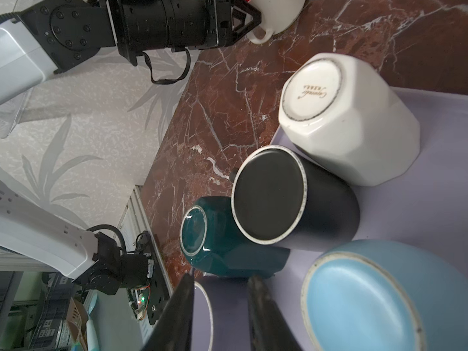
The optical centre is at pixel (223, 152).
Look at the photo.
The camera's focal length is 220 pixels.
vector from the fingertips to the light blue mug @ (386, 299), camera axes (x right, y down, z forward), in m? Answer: (0.079, 0.011, 0.007)
